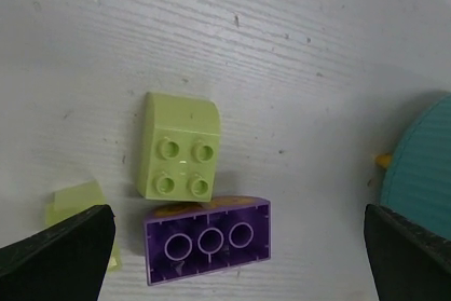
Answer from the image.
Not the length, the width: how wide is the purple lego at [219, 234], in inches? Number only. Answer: 1.3
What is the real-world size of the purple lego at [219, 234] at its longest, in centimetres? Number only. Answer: 6.1
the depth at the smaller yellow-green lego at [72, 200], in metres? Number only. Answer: 0.171
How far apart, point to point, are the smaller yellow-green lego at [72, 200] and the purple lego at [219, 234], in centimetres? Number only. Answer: 6.9
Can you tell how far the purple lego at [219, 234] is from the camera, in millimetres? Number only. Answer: 204
